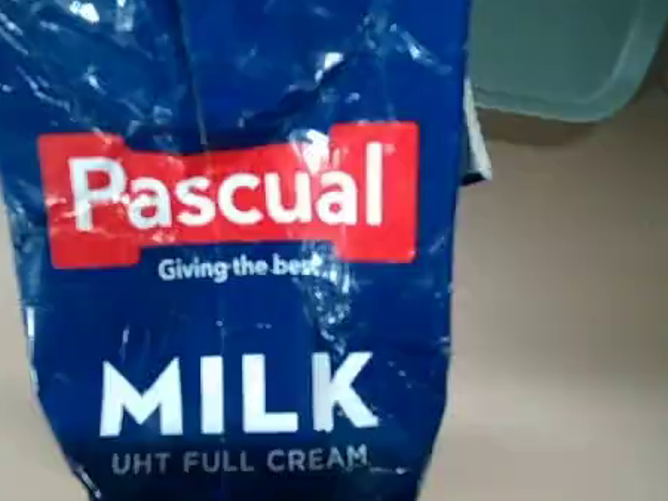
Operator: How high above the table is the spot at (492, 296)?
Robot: 0.0 cm
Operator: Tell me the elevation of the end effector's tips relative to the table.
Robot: 26.4 cm
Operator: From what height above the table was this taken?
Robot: 38.1 cm
